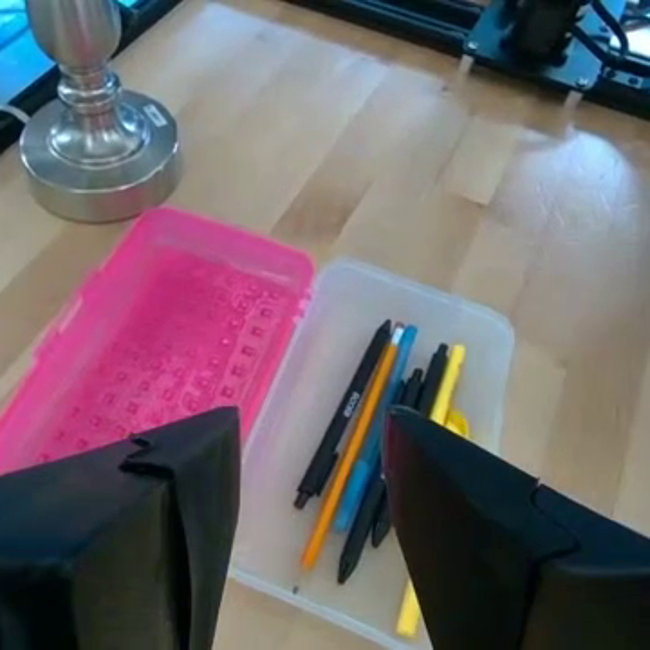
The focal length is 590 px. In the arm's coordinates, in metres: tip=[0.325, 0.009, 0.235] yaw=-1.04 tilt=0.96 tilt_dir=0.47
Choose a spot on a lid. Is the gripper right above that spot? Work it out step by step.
Lid: at (154, 352)
Going straight down, the gripper lands at: (222, 630)
Error right in the picture ≈ -0.049 m
Error up in the picture ≈ 0.169 m
Picture right, in the arm's axes = (cos(yaw), sin(yaw)) = (cos(-1.04), sin(-1.04)) = (0.506, -0.862)
Picture up, in the arm's axes = (-sin(yaw), cos(yaw)) = (0.862, 0.506)
Move = error right · picture right + error up · picture up = -0.049 · (0.506, -0.862) + 0.169 · (0.862, 0.506) = (0.121, 0.128) m
Target = tip + move = (0.325, 0.009) + (0.121, 0.128) = (0.446, 0.137) m
Distance to move = √(0.121² + 0.128²) = 0.176 m
Lined up (within 0.02 m)? 0.176 ≥ 0.02, so no
